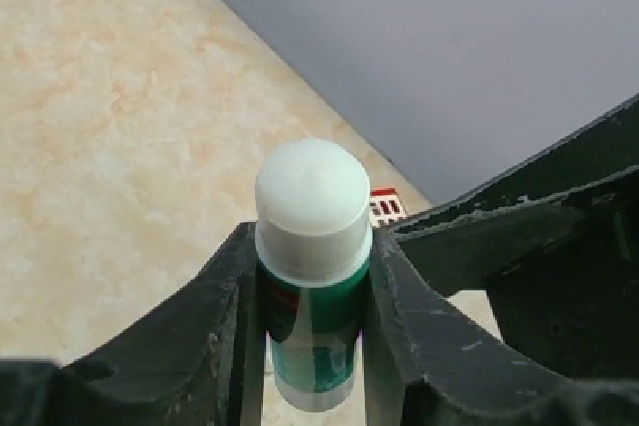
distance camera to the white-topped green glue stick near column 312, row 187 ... 10 centimeters
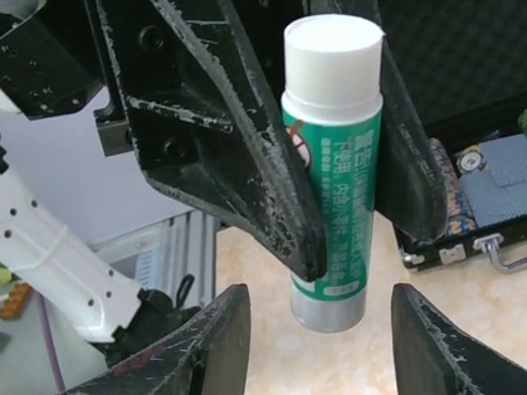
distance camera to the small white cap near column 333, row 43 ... 9 centimeters
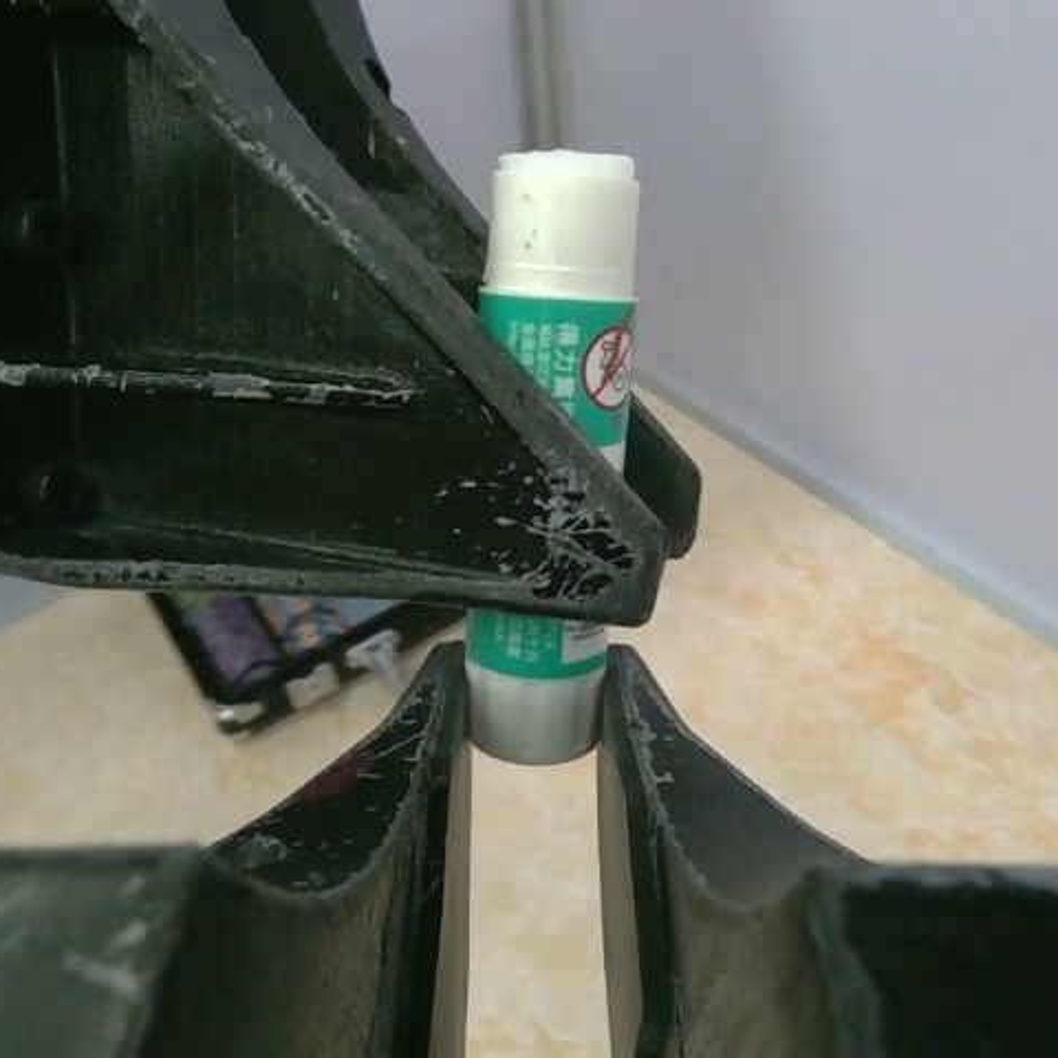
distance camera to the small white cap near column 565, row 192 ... 11 centimeters
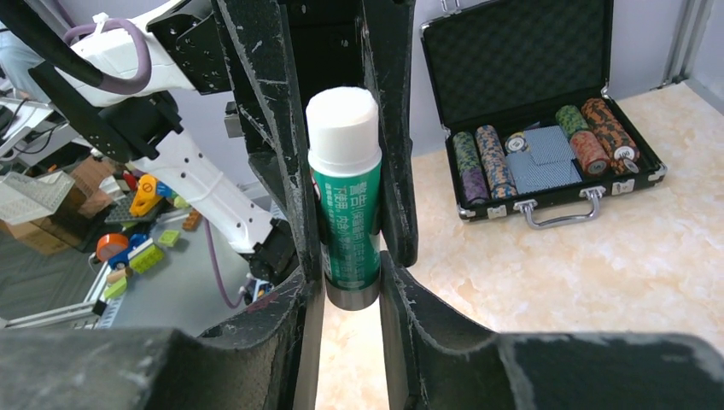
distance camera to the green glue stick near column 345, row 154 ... 9 centimeters
